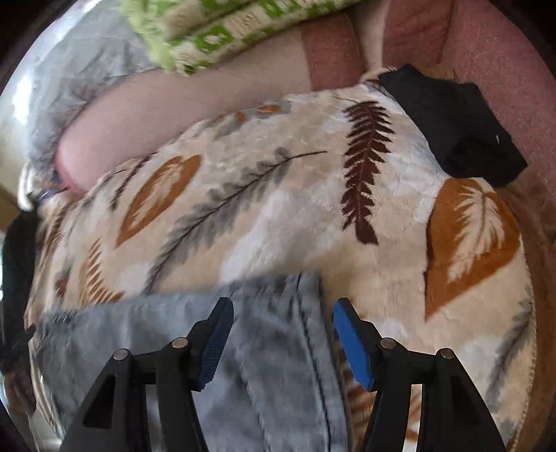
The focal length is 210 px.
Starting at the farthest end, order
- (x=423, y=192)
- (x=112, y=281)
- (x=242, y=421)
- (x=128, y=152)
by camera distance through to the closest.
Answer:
(x=128, y=152) → (x=112, y=281) → (x=423, y=192) → (x=242, y=421)

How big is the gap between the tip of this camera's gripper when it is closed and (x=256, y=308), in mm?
31

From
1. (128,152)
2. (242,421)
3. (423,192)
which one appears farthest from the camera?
(128,152)

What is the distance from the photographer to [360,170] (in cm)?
18.6

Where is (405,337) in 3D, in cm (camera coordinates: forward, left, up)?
(12.6, -9.0, -6.8)

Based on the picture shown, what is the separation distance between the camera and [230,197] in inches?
8.20

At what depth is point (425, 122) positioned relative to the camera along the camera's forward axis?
168mm

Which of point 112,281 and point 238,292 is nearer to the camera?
point 238,292

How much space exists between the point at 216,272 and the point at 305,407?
130mm

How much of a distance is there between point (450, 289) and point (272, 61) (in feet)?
1.136

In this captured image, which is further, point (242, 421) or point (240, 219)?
point (240, 219)

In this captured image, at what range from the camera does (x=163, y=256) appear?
0.204m

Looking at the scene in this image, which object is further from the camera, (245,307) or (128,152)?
(128,152)

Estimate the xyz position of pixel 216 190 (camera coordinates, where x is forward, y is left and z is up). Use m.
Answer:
(0.219, 0.070, 0.057)

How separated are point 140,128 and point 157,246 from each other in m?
0.252

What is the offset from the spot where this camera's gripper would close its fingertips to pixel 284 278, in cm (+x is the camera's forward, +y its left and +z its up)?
(3.0, -0.1, 1.1)

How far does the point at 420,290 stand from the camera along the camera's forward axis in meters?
0.135

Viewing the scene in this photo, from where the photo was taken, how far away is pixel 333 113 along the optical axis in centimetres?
23.1

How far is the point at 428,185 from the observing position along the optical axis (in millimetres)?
163

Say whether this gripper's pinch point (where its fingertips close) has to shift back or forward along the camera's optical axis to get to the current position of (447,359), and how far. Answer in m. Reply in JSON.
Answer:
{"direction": "back", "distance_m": 0.073}

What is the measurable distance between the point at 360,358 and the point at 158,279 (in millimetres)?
199

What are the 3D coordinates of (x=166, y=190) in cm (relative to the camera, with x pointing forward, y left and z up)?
(24.5, 14.9, 7.0)

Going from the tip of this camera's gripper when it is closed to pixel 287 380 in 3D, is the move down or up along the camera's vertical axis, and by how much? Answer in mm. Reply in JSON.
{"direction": "down", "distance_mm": 58}

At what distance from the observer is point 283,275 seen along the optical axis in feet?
0.527

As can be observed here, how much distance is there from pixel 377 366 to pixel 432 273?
0.112 m

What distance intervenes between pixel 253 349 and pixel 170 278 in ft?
0.366

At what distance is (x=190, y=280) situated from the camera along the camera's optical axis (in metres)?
0.183
